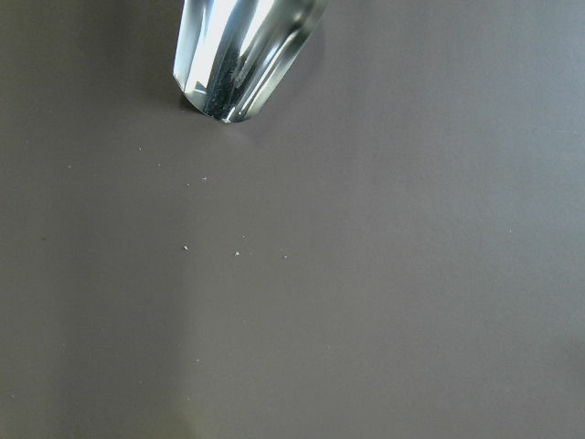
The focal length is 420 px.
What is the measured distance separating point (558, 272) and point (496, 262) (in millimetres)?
52

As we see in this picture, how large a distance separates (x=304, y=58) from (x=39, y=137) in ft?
0.695

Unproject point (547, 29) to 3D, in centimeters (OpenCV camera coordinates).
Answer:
(20.7, -15.4, 34.3)

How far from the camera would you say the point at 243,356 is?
0.330m

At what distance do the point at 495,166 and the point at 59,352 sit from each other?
14.61 inches

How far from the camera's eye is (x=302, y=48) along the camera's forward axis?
0.331m

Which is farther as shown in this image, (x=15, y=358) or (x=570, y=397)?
(x=570, y=397)

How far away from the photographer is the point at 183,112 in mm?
326

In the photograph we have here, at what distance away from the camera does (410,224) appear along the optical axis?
33.7 centimetres

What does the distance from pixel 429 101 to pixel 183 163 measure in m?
0.200

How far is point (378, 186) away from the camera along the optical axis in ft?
1.101

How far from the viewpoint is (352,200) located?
334 millimetres

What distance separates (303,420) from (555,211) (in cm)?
26.3

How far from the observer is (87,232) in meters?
0.322

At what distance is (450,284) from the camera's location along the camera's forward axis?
1.113 ft

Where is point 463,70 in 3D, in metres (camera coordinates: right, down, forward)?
(0.137, -0.118, 0.339)

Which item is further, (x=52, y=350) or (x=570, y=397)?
(x=570, y=397)

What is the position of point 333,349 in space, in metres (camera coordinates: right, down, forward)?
(0.031, 0.104, 0.334)

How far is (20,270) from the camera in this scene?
320 millimetres

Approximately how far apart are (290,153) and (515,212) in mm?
188
